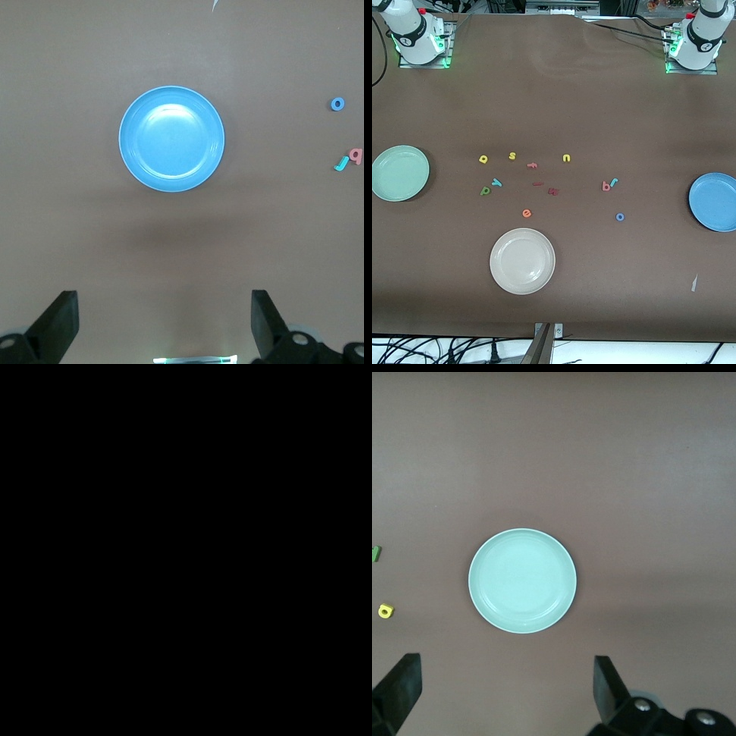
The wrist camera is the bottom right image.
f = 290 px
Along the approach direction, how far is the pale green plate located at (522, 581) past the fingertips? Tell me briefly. Looks like 39.5 cm.
